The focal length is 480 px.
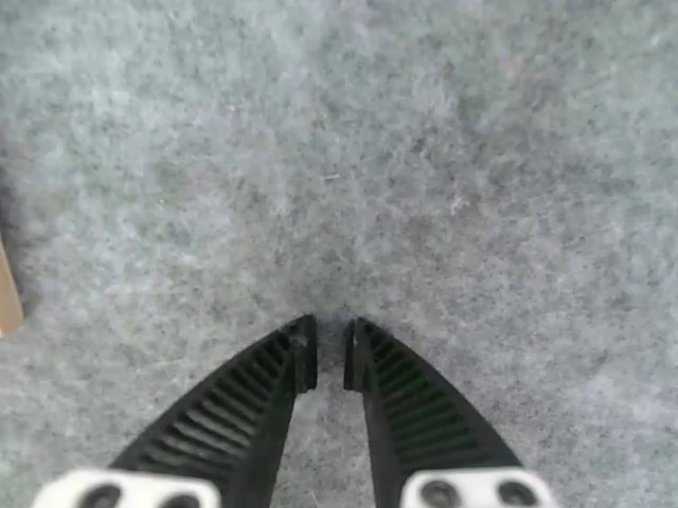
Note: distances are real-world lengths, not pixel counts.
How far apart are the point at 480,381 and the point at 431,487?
0.063 metres

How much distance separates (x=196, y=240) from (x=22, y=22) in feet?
0.200

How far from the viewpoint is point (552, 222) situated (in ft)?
0.391

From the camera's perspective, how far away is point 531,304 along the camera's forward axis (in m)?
0.124

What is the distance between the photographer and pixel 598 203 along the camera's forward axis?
119 mm

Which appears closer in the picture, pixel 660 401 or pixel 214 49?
pixel 214 49

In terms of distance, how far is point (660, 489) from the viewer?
5.43 inches

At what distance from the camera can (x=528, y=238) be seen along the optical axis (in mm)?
120

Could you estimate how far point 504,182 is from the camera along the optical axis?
116mm

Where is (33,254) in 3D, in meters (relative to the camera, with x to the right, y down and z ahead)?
(-0.073, 0.002, 0.117)

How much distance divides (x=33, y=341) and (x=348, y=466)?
3.47 inches

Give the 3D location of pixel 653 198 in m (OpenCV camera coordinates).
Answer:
(0.079, -0.012, 0.119)

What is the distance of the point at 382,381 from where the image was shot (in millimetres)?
99

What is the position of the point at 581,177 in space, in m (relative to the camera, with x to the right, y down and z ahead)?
(0.060, -0.017, 0.117)

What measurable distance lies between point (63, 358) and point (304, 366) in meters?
0.064

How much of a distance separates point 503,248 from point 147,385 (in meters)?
0.098

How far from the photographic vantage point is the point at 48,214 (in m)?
0.115

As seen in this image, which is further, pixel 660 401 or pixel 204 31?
pixel 660 401

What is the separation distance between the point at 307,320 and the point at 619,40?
97 millimetres

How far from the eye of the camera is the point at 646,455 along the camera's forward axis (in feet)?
0.444

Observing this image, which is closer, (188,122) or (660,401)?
(188,122)
